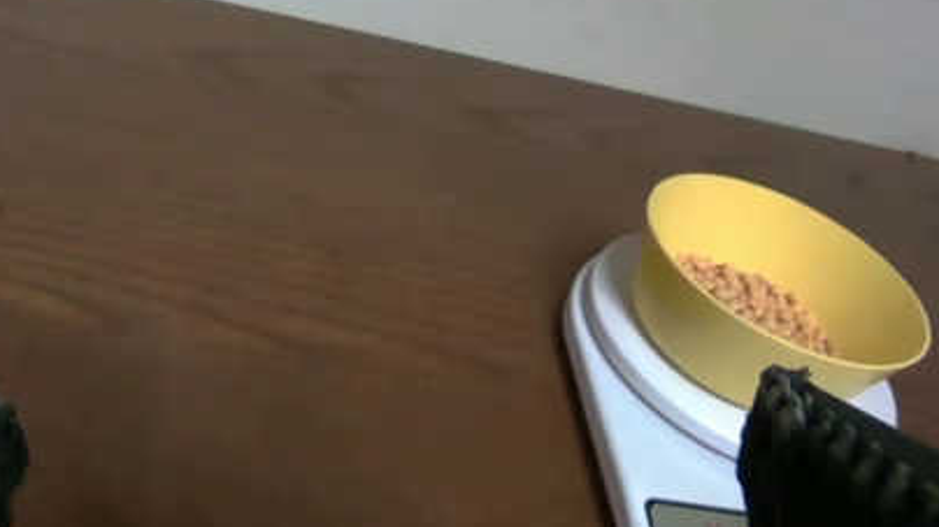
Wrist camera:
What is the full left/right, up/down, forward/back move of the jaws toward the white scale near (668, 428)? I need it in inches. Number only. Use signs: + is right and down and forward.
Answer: (4.5, 6.2, 6.1)
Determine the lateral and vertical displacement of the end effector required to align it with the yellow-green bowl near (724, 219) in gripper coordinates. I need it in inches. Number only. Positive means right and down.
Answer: (6.5, 4.6)
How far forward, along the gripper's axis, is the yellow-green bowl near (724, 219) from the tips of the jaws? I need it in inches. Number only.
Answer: 9.9
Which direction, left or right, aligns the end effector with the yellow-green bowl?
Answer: right
